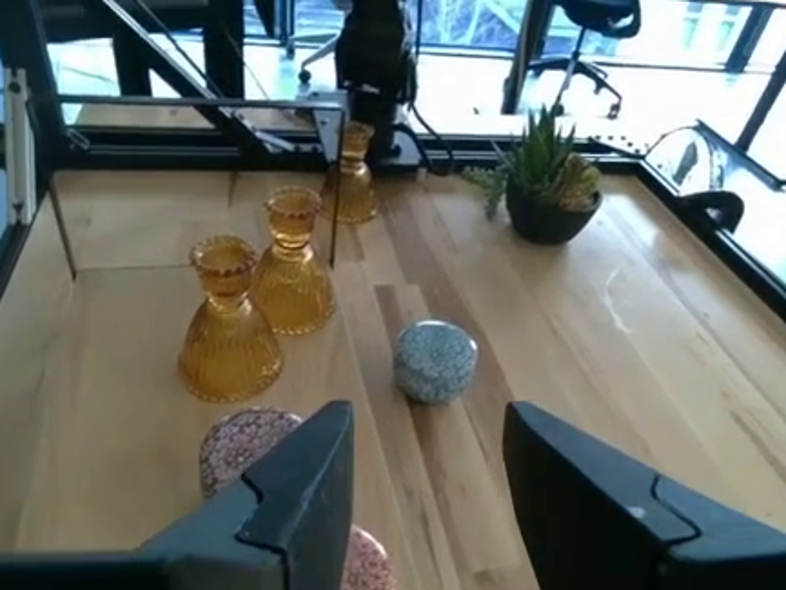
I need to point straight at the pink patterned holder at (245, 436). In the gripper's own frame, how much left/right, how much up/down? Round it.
8 cm to the left, then 11 cm down

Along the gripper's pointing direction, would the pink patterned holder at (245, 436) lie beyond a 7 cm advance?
Yep

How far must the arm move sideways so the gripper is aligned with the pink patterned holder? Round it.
8 cm to the left

